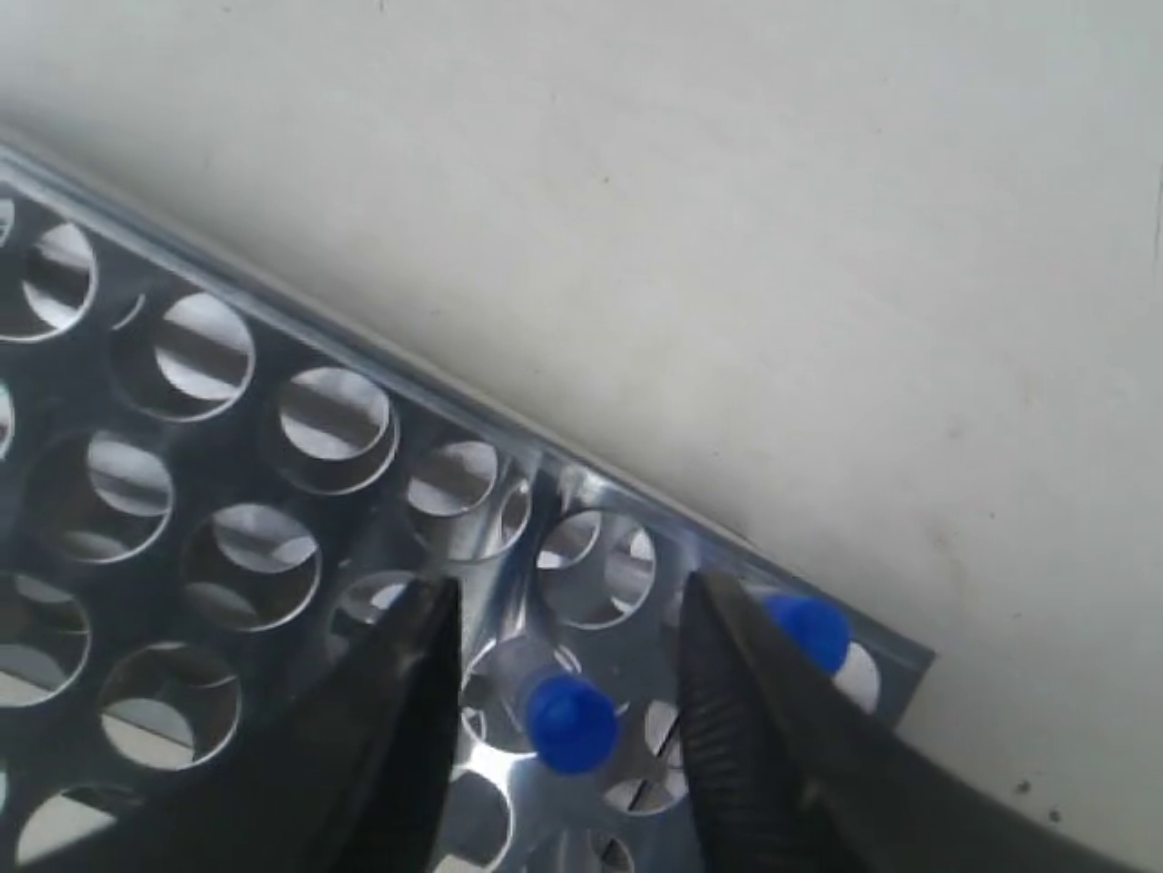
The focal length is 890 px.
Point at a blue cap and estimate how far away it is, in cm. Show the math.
Pixel: (571, 719)
Endpoints: (534, 689), (604, 759)
Size in pixels = √((604 − 534)² + (759 − 689)²) = 99 px
Actual size ≈ 1.4 cm
Distance from the camera = focal length × actual size ÷ size in pixels = 890 × 1.4 ÷ 99 = 12.6 cm
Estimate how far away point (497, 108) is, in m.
0.229
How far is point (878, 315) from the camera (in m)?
0.257
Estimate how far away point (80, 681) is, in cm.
14.4
